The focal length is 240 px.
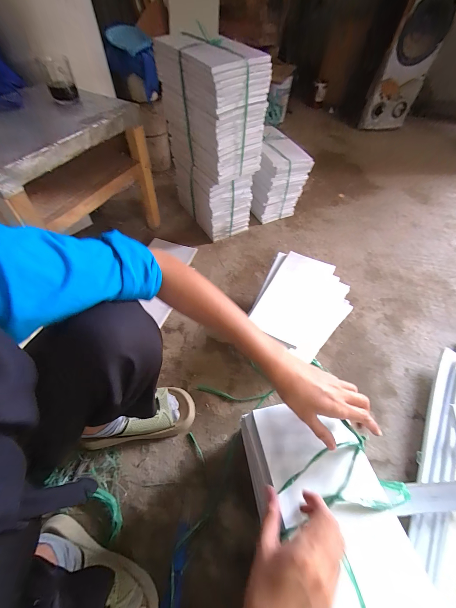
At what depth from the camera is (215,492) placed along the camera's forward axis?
0.494 meters

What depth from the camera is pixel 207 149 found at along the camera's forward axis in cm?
67.0

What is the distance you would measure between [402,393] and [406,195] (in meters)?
1.021

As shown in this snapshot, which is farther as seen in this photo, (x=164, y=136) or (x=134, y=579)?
(x=164, y=136)

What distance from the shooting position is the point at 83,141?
550 millimetres

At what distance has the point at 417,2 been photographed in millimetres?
1202

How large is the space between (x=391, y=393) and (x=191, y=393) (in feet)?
1.651

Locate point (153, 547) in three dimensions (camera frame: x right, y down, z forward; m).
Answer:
(-0.134, 0.438, 0.437)

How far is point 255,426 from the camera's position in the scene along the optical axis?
1.141ft

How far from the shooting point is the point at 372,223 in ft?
3.371

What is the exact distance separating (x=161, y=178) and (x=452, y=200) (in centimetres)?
137.2

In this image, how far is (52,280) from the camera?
205mm

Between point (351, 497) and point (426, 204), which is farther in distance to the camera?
point (426, 204)

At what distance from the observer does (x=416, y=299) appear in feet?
2.610

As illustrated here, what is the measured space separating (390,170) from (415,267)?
27.84 inches

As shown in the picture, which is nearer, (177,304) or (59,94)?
(177,304)

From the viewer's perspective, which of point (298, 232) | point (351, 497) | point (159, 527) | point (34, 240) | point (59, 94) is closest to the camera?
point (34, 240)

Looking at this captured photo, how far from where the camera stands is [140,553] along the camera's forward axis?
1.412 ft

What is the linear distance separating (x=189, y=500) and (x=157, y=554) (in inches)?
3.50

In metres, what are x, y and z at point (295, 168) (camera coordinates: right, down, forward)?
(0.236, -0.472, 0.845)

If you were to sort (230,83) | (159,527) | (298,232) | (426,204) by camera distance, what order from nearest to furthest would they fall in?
1. (159,527)
2. (230,83)
3. (298,232)
4. (426,204)

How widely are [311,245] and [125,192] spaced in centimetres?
78.6

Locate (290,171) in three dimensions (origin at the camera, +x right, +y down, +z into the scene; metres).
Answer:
(0.216, -0.459, 0.841)
